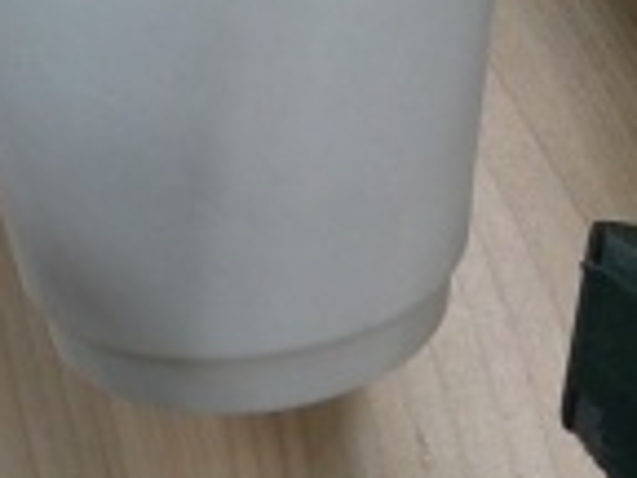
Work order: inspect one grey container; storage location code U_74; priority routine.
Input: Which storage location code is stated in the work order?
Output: U_74
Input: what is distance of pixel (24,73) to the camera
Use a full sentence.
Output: The camera is separated from pixel (24,73) by 4.2 inches.
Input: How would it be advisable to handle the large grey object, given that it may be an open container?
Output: Keep it upright and grip its sides gently
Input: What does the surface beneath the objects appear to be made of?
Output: Wood or wood-effect material
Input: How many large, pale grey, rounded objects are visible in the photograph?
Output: There is one such object.
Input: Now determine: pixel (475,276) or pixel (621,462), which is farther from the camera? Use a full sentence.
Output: Of the two, pixel (475,276) and pixel (621,462), the farther is pixel (475,276).
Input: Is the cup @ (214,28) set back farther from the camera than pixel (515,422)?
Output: No
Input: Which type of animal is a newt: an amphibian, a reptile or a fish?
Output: An amphibian
